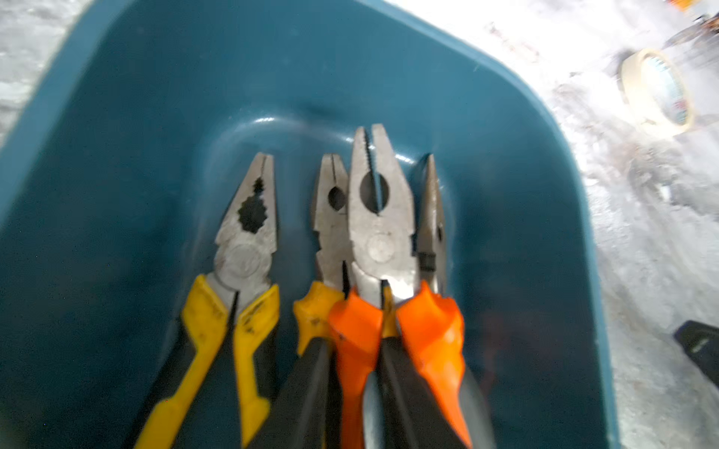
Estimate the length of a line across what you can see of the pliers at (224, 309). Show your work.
Actual size ≈ 3.3 cm
Edges: (187, 296), (276, 328)
Size in the image = √((276 − 187)² + (328 − 296)²) = 95 px
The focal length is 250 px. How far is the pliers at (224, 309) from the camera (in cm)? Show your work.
Distance from the camera = focal length × actual size / size in the image = 250 × 3.3 / 95 = 8.7 cm
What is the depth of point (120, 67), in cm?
6.0
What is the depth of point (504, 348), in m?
0.11
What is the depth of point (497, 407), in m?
0.11
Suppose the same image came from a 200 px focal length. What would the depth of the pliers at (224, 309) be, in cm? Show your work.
Distance from the camera = focal length × actual size / size in the image = 200 × 3.3 / 95 = 6.9 cm
